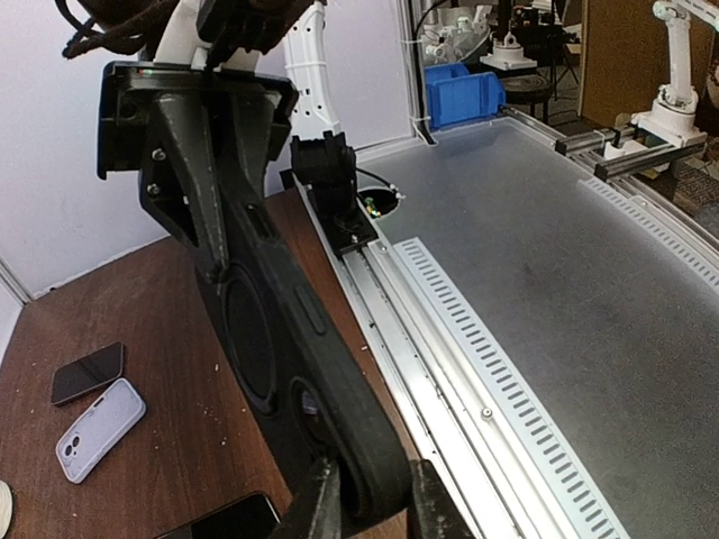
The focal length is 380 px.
Q1. If I'm looking through this camera, how far away is point x=601, y=319, in meters? Round it.
A1. 0.39

Q2. What's the distance from my viewpoint to point x=385, y=404, in meters? Round it.
A2. 0.37

Q3. Work out how far point x=385, y=404 is from point x=609, y=217. (Unit: meters) Round it.
A3. 0.45

